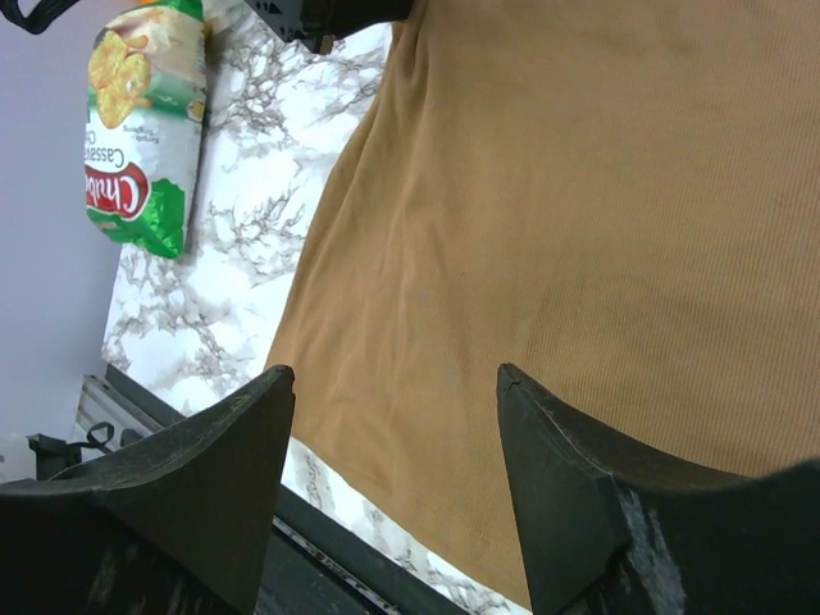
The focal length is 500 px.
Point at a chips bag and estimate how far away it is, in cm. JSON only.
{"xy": [146, 67], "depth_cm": 49.1}
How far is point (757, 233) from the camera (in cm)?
19.4
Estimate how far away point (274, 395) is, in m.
0.130
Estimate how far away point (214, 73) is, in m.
0.568
